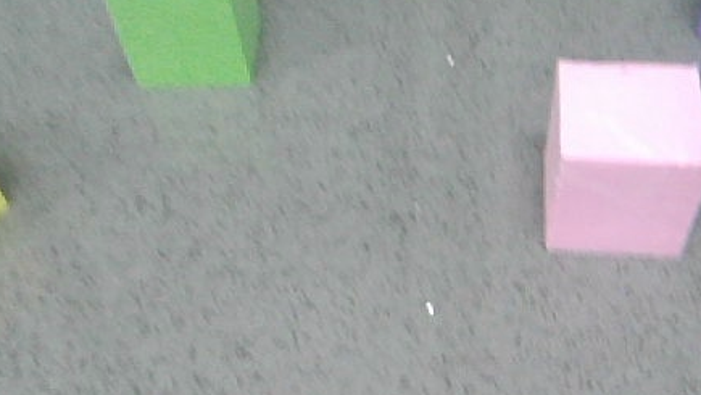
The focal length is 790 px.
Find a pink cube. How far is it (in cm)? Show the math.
Location: (629, 149)
Endpoints: (626, 254), (634, 64)
Size in the image = sqrt((634 - 626)^2 + (254 - 64)^2) = 190 px
True size ≈ 8.4 cm
Depth = focal length * true size / size in the image = 790 * 8.4 / 190 = 34.9 cm
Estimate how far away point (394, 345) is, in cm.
33.8
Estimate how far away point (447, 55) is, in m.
0.452
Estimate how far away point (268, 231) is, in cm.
37.4
